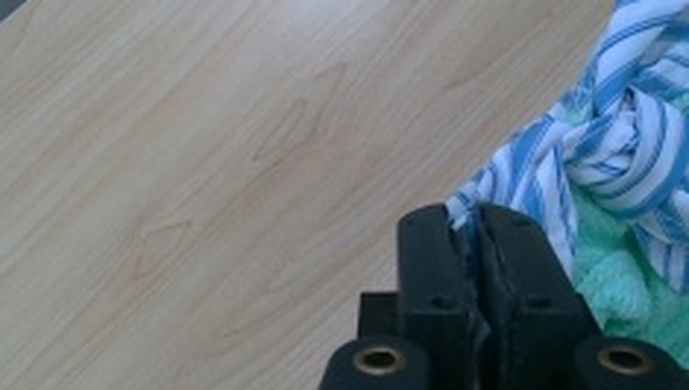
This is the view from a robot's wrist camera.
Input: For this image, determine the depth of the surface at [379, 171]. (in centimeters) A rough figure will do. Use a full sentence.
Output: Seen from the camera, the surface at [379, 171] lies at a depth of 26 centimeters.
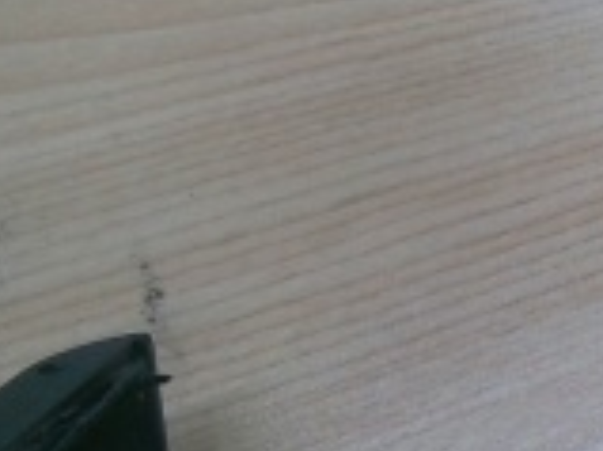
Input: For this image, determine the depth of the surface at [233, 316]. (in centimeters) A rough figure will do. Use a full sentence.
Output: Seen from the camera, the surface at [233, 316] lies at a depth of 11 centimeters.
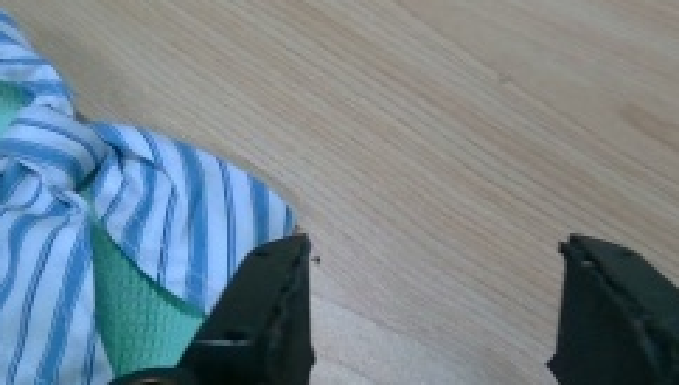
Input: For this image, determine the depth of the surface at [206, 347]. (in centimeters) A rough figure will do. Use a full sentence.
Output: Seen from the camera, the surface at [206, 347] lies at a depth of 7 centimeters.
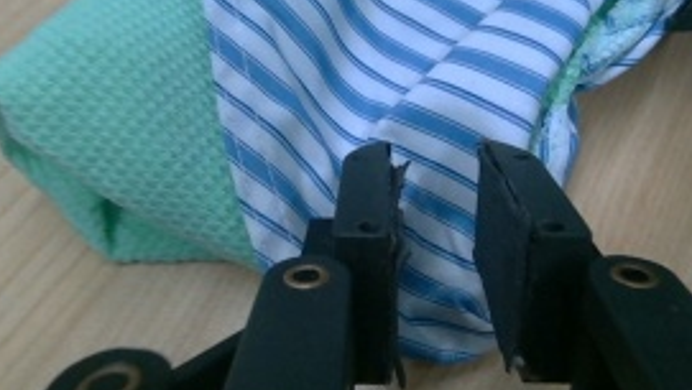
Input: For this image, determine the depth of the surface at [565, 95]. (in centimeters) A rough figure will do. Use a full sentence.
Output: Seen from the camera, the surface at [565, 95] lies at a depth of 13 centimeters.
